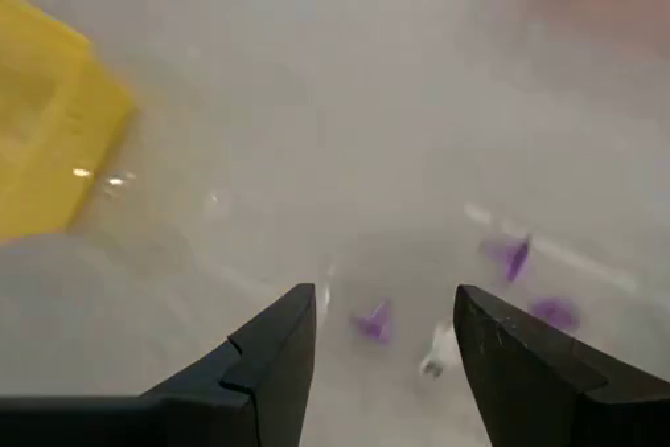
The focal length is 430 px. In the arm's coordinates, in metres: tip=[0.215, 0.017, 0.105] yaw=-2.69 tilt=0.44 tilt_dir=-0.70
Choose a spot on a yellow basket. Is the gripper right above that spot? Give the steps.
Yellow basket: at (33, 107)
Going straight down, the gripper lands at: (419, 280)
Gap right in the picture ≈ -0.232 m
Gap up in the picture ≈ 0.100 m
Picture right, in the arm's axes = (cos(yaw), sin(yaw)) = (cos(-2.69), sin(-2.69)) = (-0.900, -0.436)
Picture up, in the arm's axes = (-sin(yaw), cos(yaw)) = (0.436, -0.900)
Move = gap right * picture right + gap up * picture up = -0.232 * (-0.900, -0.436) + 0.100 * (0.436, -0.900) = (0.252, 0.011) m
New position = tip + move = (0.215, 0.017) + (0.252, 0.011) = (0.467, 0.028) m
Distance to move = sqrt(0.252^2 + 0.011^2) = 0.252 m
Lined up (within 0.02 m)? 0.252 >= 0.02, so no
